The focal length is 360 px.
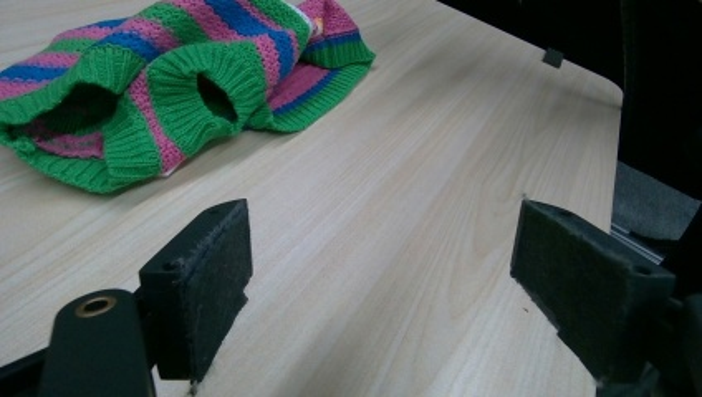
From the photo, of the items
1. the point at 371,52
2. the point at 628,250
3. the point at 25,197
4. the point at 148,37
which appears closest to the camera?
the point at 628,250

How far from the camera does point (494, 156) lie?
0.849ft

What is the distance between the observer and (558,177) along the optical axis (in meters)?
0.258

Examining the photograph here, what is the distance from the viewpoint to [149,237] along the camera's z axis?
16.0 cm

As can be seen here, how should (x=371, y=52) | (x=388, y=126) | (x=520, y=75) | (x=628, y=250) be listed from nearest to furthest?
(x=628, y=250) < (x=388, y=126) < (x=371, y=52) < (x=520, y=75)

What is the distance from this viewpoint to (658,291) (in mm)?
63

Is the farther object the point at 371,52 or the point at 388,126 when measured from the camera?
the point at 371,52

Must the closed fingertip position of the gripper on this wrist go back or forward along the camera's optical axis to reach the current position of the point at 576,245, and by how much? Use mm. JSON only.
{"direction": "back", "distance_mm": 38}

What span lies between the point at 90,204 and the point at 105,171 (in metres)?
0.017

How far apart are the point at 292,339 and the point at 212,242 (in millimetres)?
84

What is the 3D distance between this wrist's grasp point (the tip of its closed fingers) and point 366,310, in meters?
0.063

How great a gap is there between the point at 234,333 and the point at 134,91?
129mm

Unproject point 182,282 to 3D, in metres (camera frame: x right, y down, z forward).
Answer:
(-0.030, 0.015, 0.064)

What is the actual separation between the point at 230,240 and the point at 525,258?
0.074 m

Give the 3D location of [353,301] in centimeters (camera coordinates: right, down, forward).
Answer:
(0.1, 4.6, 16.1)

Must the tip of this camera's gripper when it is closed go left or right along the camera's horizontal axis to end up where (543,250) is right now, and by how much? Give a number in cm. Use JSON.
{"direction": "right", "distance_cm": 3.6}

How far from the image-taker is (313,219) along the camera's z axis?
0.187 metres

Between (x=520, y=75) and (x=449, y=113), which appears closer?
(x=449, y=113)

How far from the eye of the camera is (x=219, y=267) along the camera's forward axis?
0.079 meters

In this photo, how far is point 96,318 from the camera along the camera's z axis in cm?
6.0

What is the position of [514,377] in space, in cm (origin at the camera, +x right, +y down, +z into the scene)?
(7.0, 7.7, 15.3)

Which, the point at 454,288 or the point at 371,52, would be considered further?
the point at 371,52

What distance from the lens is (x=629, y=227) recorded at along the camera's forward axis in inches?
50.02

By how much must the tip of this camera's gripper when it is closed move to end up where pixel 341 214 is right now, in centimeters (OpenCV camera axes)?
(-1.5, 0.1, 8.0)

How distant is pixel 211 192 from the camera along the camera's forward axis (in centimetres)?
18.4

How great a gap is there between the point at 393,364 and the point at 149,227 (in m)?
0.123
